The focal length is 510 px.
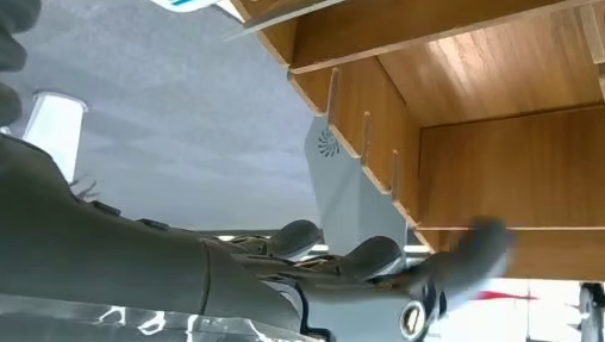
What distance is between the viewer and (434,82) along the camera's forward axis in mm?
209

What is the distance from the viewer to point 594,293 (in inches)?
69.15

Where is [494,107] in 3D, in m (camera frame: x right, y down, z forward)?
(0.081, -0.027, 0.208)

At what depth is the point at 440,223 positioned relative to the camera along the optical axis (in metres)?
0.217

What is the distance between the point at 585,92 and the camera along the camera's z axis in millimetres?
183

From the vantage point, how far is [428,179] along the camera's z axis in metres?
0.227

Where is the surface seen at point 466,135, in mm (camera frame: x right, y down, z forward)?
(73, -16, 221)

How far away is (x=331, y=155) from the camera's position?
1.296 metres

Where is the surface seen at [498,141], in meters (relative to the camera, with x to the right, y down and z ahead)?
(0.084, -0.013, 0.211)

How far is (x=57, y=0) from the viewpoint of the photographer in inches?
67.09

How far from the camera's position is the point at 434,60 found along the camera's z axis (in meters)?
0.198

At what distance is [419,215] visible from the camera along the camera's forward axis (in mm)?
224
